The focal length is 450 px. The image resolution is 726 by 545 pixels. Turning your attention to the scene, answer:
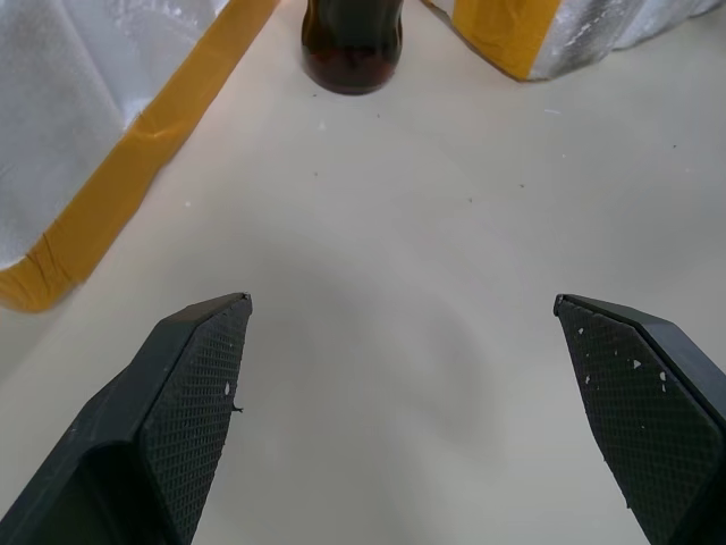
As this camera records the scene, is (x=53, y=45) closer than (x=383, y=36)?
Yes

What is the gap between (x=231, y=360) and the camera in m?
0.090

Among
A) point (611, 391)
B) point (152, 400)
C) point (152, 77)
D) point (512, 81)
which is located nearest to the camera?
point (152, 400)

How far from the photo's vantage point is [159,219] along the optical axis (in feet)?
0.647

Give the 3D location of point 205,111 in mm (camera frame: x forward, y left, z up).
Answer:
(228, 81, 84)

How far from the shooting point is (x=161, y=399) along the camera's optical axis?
0.202ft

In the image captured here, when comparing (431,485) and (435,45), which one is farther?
(435,45)

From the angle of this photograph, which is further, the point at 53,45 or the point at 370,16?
the point at 370,16

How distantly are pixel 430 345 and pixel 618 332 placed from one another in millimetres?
97

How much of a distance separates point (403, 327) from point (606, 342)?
0.097 metres

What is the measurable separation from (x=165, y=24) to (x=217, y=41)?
0.037 metres

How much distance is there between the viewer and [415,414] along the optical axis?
0.161 metres

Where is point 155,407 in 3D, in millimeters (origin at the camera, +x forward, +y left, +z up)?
(60, 28, -18)

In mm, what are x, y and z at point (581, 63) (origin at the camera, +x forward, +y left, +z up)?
(269, -133, 130)

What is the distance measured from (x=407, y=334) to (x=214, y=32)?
0.174m

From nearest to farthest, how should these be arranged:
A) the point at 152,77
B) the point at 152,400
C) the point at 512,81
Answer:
1. the point at 152,400
2. the point at 152,77
3. the point at 512,81

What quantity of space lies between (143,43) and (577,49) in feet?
0.763

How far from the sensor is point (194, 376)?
0.071m

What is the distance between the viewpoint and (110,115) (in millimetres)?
175

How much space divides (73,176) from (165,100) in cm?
5.6

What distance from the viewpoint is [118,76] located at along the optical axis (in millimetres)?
173

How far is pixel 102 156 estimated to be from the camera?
0.177m

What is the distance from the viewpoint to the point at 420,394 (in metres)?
0.164
